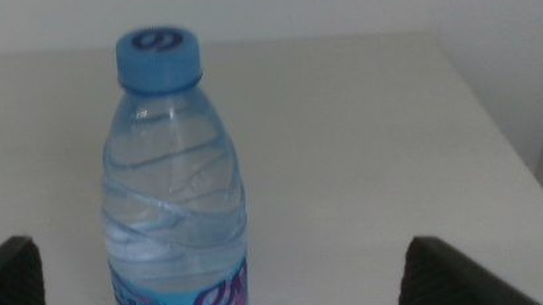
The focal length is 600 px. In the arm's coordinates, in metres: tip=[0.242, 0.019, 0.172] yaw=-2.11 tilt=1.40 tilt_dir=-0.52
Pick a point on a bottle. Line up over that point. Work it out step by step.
Bottle: pixel (170, 196)
Going straight down, the gripper lands: below the image
Offset right in the image ≈ -0.019 m
Offset up in the image ≈ 0.094 m
Image right, in the arm's axes = (cos(yaw), sin(yaw)) = (cos(-2.11), sin(-2.11)) = (-0.513, -0.858)
Image up, in the arm's axes = (-sin(yaw), cos(yaw)) = (0.858, -0.513)
Move = offset right × image right + offset up × image up = -0.019 × (-0.513, -0.858) + 0.094 × (0.858, -0.513) = (0.090, -0.032) m
Goal = tip + move = (0.242, 0.019) + (0.090, -0.032) = (0.332, -0.013) m
Distance to move = √(0.090² + (-0.032)²) = 0.096 m
Lined up before moving (within 0.02 m)? 0.096 ≥ 0.02, so no
